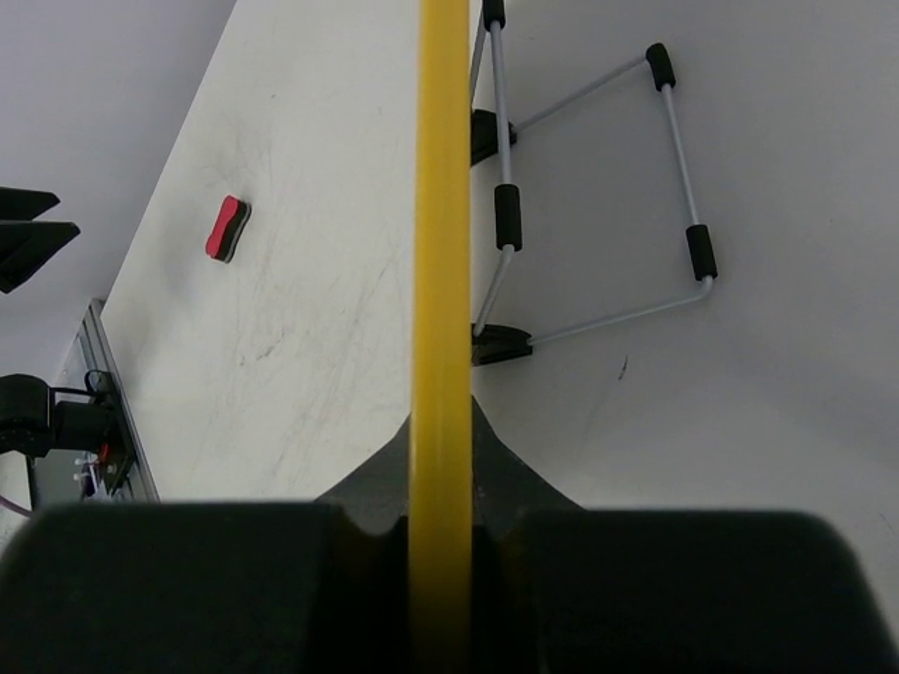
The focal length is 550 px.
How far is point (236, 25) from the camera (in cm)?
76.8
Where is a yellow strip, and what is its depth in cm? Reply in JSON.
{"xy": [441, 340], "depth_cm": 7.3}
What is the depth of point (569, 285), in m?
0.32
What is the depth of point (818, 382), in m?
0.23
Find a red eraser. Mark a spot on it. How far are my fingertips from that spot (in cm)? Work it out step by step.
Where the fingertips would meet: at (445, 409), depth ≈ 14.9 cm
Red eraser: at (232, 218), depth ≈ 60.0 cm
Ahead = object depth - fingertip depth = 60.0 - 14.9 = 45.1 cm
Right of the fingertips ≈ -23.9 cm
Down from the fingertips ≈ -15.6 cm
Straight-line distance = √(ahead² + right² + down²) = √(45.1² + (-23.9)² + (-15.6)²) = 53.4 cm
